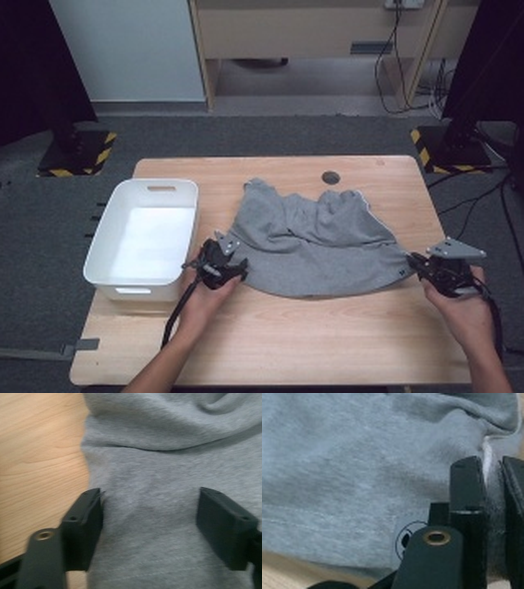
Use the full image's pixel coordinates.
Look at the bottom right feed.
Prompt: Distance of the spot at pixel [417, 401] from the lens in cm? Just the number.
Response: 18.3

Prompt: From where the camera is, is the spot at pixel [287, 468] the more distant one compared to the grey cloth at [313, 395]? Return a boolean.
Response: false

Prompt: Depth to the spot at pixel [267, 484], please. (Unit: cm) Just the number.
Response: 16.1

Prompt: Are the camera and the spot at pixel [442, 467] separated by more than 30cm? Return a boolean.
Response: false

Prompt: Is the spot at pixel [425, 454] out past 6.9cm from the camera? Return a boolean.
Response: true

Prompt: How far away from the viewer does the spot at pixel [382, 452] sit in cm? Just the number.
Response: 17.4

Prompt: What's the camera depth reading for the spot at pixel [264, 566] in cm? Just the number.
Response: 16.4

